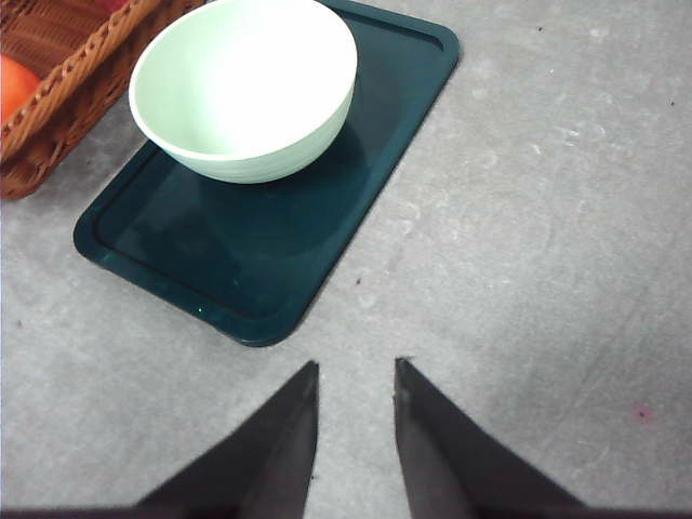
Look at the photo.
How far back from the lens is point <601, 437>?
about 24cm
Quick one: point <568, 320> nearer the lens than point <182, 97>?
yes
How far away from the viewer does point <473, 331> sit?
about 27cm
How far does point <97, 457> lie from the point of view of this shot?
about 25cm
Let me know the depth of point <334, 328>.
about 27cm
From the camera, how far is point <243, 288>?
about 29cm
